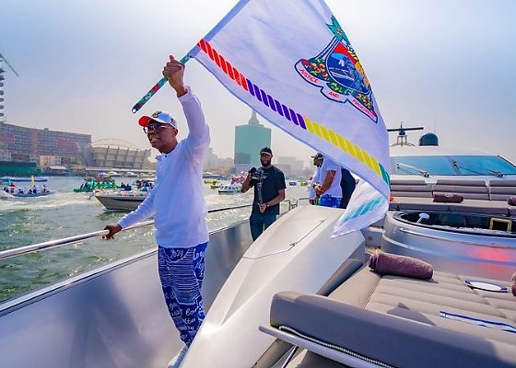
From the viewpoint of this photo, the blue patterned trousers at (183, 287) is 3.10 m away.
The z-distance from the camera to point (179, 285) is 3.10 m.
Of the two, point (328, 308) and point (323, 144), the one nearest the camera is point (328, 308).
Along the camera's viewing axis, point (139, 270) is 3.88 m out.
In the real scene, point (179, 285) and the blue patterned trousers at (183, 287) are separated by 0.04 m, point to point.
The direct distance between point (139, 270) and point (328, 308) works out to 2.43 m.
